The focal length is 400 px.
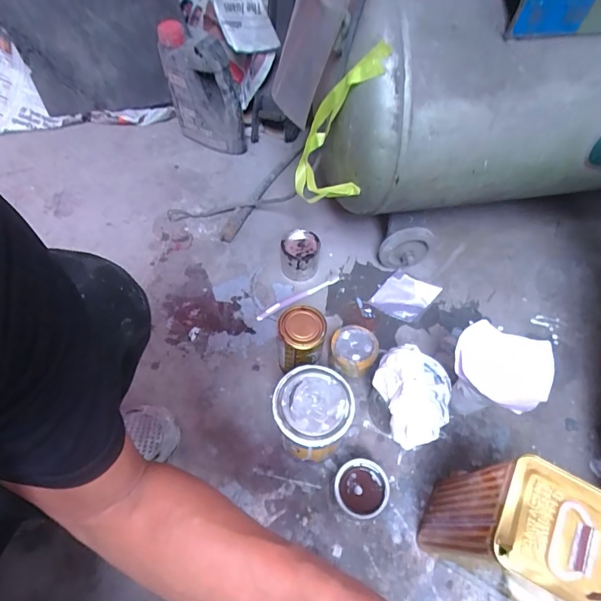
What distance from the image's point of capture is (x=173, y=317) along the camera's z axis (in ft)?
2.47

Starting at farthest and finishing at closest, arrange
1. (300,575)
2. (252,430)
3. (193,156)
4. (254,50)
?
(193,156) > (254,50) > (252,430) > (300,575)

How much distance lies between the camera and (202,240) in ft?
2.80

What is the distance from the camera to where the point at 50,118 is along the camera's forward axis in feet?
3.44

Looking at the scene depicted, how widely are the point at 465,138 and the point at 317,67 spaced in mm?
212

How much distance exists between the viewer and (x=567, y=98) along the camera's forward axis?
1.648 feet

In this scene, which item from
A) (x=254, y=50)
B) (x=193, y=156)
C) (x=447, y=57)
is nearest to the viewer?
(x=447, y=57)

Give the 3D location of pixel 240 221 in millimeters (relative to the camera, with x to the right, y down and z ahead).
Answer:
(-130, -169, 858)

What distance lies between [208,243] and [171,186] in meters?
0.21

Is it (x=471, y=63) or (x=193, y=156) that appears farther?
(x=193, y=156)

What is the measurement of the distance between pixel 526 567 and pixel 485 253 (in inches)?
25.13

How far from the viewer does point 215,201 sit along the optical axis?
2.996 feet

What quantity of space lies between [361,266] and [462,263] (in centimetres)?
21.2

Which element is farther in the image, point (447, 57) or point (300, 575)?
point (447, 57)

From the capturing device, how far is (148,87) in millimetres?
986

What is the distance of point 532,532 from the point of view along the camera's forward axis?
1.168 ft

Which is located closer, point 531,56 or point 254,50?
point 531,56

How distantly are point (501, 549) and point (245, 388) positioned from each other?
43.5cm

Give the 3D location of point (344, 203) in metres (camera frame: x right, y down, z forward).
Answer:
(0.073, -0.159, 0.652)

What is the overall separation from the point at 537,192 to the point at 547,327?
264 millimetres

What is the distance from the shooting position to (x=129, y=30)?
89.0 centimetres

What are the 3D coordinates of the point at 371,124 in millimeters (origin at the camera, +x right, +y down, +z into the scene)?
(89, -222, 502)

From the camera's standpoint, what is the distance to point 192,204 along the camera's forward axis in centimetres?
90.7
